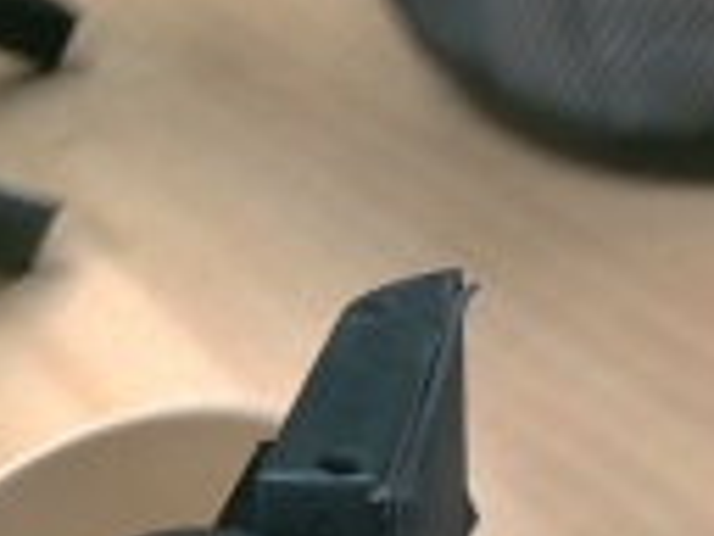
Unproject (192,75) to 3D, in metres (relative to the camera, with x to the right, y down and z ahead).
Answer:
(-0.047, -0.058, 0.379)

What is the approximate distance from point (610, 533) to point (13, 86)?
262mm

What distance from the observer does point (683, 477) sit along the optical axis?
22.4 cm

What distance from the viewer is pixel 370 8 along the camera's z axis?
37.4cm

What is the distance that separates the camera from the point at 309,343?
284 mm

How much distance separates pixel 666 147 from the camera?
10.77 inches

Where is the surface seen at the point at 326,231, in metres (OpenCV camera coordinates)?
(-0.006, -0.009, 0.309)

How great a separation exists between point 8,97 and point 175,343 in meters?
0.142

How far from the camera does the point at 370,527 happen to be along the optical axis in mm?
74

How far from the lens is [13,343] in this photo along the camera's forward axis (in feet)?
1.043

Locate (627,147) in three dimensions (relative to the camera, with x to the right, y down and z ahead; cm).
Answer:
(6.4, -2.8, 28.0)

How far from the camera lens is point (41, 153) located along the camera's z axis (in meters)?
0.375

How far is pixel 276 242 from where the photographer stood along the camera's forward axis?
311 mm

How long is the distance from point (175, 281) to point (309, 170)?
0.045 m

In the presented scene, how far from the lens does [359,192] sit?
315 millimetres
